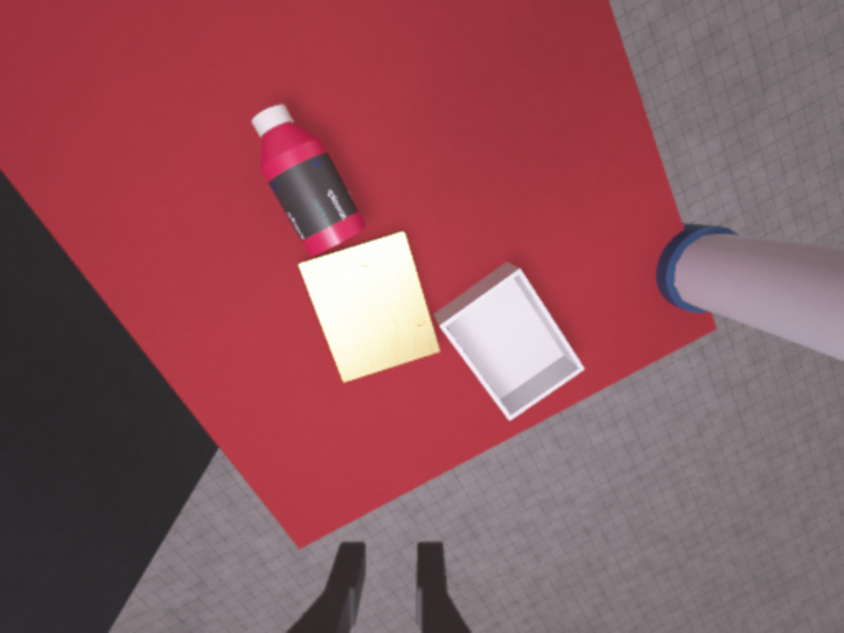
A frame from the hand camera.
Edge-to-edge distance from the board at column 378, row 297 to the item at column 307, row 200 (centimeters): 0.5cm
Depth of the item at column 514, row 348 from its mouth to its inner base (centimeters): 3.8cm
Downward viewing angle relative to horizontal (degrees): 73°
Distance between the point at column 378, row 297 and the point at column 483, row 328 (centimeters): 11.5cm
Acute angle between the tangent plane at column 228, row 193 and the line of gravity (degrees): 90°
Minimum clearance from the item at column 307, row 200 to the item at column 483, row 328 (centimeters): 11.0cm
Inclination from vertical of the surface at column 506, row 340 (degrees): 90°
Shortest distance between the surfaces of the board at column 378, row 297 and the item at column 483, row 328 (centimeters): 0.5cm
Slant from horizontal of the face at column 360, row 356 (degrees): 0°
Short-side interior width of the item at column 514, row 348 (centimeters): 8.3cm
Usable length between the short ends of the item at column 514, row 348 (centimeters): 11.7cm
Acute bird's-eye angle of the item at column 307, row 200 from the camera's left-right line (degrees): 64°
